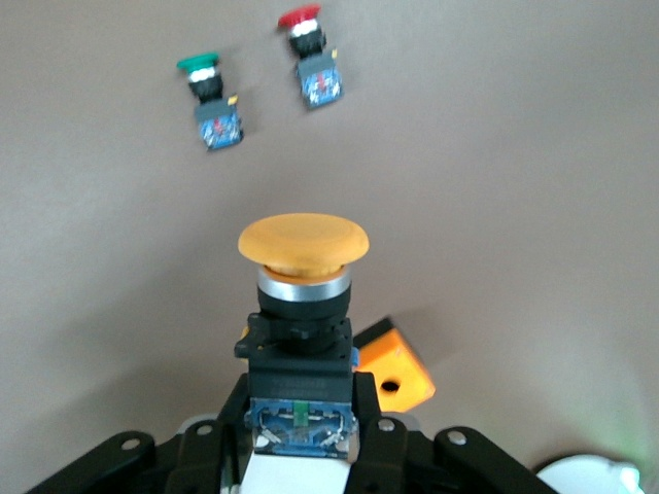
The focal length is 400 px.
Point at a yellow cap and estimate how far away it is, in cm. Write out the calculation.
Location: (299, 244)
Endpoints: (238, 245), (368, 245)
Span in pixels = 368 − 238 = 130 px
True span ≈ 3.9 cm
Distance = focal length × true span ÷ span in pixels = 400 × 3.9 ÷ 130 = 12.0 cm
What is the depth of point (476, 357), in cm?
50.0
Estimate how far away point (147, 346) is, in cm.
46.8
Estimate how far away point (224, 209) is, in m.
0.412
